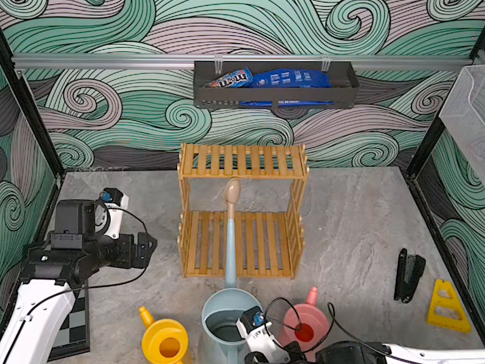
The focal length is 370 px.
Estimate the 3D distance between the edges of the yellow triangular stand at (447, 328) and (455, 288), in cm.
10.7
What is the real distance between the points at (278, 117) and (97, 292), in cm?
71.6
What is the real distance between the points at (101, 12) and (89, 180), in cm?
51.6
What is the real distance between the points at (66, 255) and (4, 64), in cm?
67.4
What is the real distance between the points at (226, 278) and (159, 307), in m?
0.211
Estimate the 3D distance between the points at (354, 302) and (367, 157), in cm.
52.3
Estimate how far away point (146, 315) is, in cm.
81.9
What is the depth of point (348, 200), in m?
1.157
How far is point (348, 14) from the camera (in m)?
0.899
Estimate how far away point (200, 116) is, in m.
1.133
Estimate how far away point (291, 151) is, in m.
0.888
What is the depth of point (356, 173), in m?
1.238
